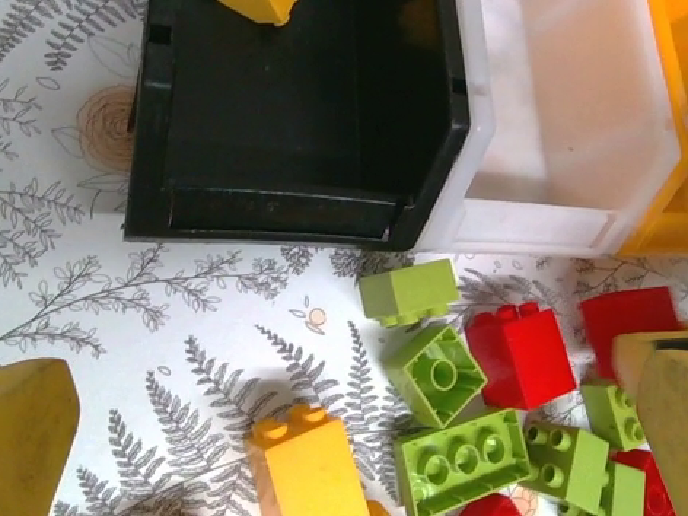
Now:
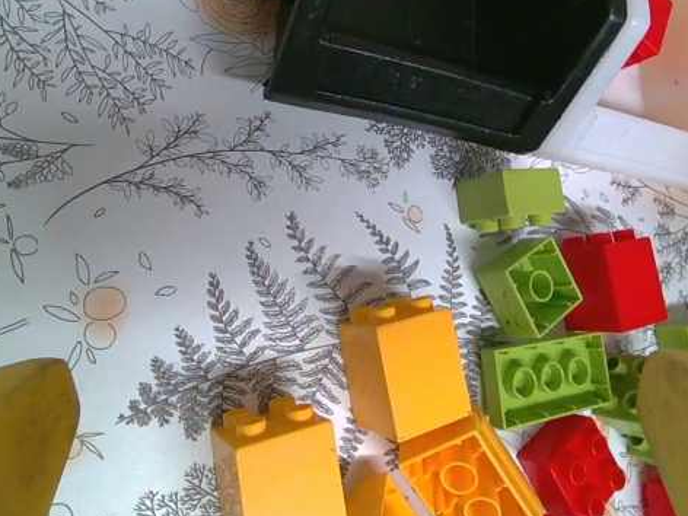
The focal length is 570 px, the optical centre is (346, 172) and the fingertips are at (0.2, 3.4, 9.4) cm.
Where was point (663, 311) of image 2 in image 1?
[572, 380]
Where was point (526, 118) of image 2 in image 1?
[394, 223]
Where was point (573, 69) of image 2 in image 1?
[428, 175]
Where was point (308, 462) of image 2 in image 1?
out of view
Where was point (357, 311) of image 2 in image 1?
[260, 425]
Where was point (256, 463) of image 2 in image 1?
out of view
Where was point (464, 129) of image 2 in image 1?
[334, 239]
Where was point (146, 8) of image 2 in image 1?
[32, 162]
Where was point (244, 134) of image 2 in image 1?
[137, 268]
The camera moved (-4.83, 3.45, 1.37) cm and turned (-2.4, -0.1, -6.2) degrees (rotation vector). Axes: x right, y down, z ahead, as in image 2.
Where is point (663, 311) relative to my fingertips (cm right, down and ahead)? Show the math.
Same point in image 1: (572, 380)
Lens distortion: small
With the camera's turn undone = (572, 380) rotated by (2.4, 0.1, 6.2) degrees = (548, 376)
Shift in x = 548 - 663 = -115 px
Pixels from centre = 548 - 346 = 202 px
Depth = (focal length * move right - pixels from centre * move ahead) / shift = (570 * (-4.83) - 202 * 1.37) / (-115) = (-2753.1 - 276.74) / (-115) = -3029.84 / (-115) = 26.3 cm
Right of the camera ≈ 14.8 cm
Down from the camera ≈ 6.5 cm
Offset = (right, down, depth) - fingertips = (14.8, 6.5, 26.3) - (0.2, 3.4, 9.4) = (14.6, 3.1, 16.9) cm
If I closed now, would that point be between the fingertips? no
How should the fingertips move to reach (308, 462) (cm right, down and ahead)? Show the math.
Same point in image 1: out of view, so can't triangulate
Depth ≈ 17.1 cm
Right of the camera = (x - centre x) * depth / focal length = (308 - 346) * 17.1 / 570 = -1.1 cm
Down from the camera = (y - centre y) * depth / focal length = (462 - 172) * 17.1 / 570 = 8.7 cm
Offset = (right, down, depth) - fingertips = (-1.1, 8.7, 17.1) - (0.2, 3.4, 9.4) = (-1.3, 5.3, 7.7) cm
If I closed now, would that point be between the fingertips? no
